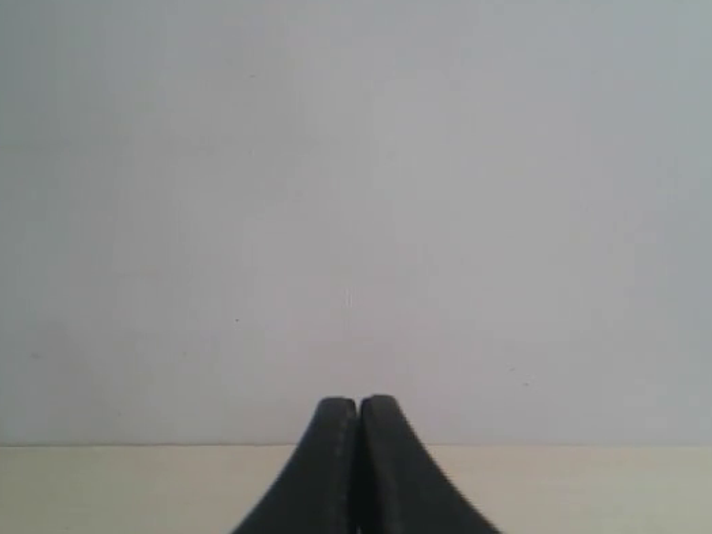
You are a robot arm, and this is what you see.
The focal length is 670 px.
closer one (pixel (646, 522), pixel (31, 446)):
pixel (646, 522)
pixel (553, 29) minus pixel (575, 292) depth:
-104 mm
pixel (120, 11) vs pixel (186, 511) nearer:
pixel (120, 11)
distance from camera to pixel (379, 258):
661 mm
